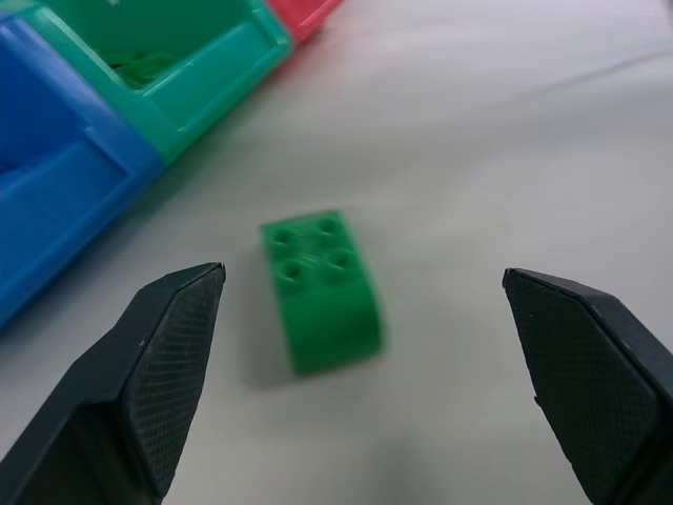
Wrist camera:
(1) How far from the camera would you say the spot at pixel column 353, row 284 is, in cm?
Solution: 13.3 centimeters
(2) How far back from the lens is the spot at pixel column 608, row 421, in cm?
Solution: 6.4 centimeters
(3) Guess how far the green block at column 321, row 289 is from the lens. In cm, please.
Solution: 13.3 centimeters
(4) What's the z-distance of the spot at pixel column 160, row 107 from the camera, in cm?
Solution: 17.5 centimeters
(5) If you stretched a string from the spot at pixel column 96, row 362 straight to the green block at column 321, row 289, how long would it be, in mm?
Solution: 79 millimeters
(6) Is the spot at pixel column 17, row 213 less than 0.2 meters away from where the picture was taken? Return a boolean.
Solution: true
